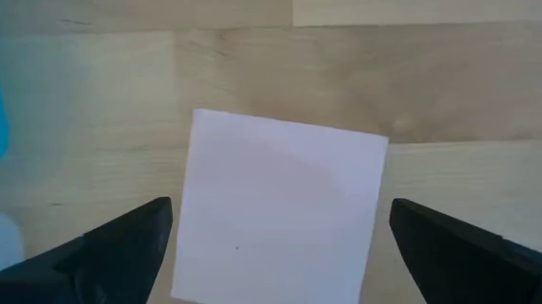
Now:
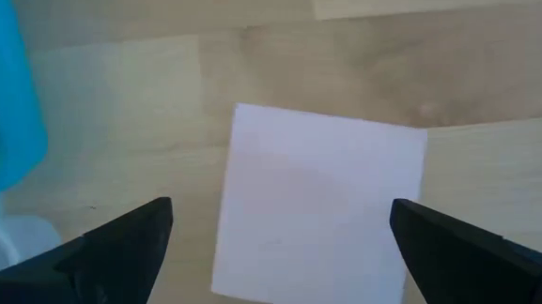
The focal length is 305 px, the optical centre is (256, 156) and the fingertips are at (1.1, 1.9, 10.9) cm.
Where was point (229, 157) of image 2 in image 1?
[188, 160]
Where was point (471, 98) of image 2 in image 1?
[445, 116]
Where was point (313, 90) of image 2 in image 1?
[287, 97]
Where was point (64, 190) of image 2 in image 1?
[26, 185]
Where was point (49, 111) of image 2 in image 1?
[12, 103]
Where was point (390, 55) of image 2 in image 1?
[368, 67]
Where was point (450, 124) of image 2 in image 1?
[424, 140]
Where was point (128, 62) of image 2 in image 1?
[96, 57]
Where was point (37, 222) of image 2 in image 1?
out of view
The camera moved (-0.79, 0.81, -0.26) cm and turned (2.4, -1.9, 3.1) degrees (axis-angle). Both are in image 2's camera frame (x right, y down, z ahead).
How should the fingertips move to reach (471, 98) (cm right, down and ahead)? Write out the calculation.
In image 1: (445, 116)
Lens distortion: small
Without the rotation = (445, 116) rotated by (-2.4, 1.9, -3.1) degrees = (456, 118)
Shift in y = 118 - 98 = 20 px
Pixels from centre = 118 - 156 = -38 px
Depth = (focal length × move down - pixels from centre × move ahead) / shift = (305 × 0.81 - (-38) × (-0.26)) / 20 = (247.05 - 9.88) / 20 = 237.17 / 20 = 11.9 cm
Right of the camera = (x - centre x) × depth / focal length = (471 - 256) × 11.9 / 305 = 8.4 cm
Down from the camera = (y - centre y) × depth / focal length = (98 - 156) × 11.9 / 305 = -2.3 cm
Offset = (right, down, depth) - fingertips = (8.4, -2.3, 11.9) - (1.1, 1.9, 10.9) = (7.3, -4.2, 1.0) cm
Would the fingertips close on that exact spot? no
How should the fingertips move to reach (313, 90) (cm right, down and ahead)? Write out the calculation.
In image 1: (287, 97)
Lens distortion: small
Without the rotation = (287, 97) rotated by (-2.4, 1.9, -3.1) degrees = (294, 108)
Shift in x = 294 - 313 = -19 px
Pixels from centre = 294 - 256 = 38 px
Depth = (focal length × move right - pixels from centre × move ahead) / shift = (305 × (-0.79) - 38 × (-0.26)) / (-19) = (-240.95 - (-9.88)) / (-19) = -231.07 / (-19) = 12.2 cm
Right of the camera = (x - centre x) × depth / focal length = (313 - 256) × 12.2 / 305 = 2.3 cm
Down from the camera = (y - centre y) × depth / focal length = (90 - 156) × 12.2 / 305 = -2.6 cm
Offset = (right, down, depth) - fingertips = (2.3, -2.6, 12.2) - (1.1, 1.9, 10.9) = (1.2, -4.5, 1.3) cm
Would the fingertips close on that exact spot? no
